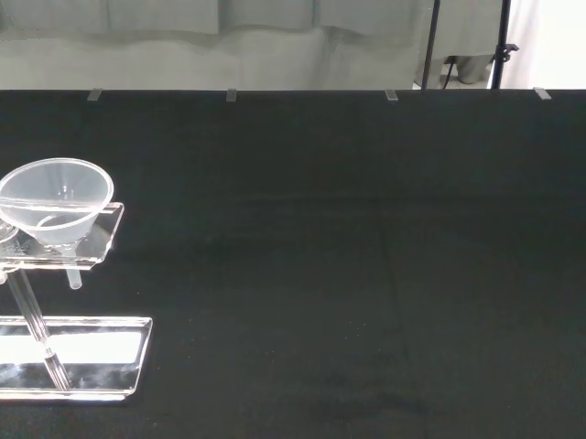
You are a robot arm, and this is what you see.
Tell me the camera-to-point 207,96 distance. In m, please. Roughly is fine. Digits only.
1.0
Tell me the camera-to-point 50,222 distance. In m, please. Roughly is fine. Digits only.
0.5
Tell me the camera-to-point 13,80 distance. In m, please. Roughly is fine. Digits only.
1.3
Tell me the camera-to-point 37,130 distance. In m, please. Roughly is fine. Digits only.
0.9
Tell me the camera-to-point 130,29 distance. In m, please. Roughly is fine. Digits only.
1.2
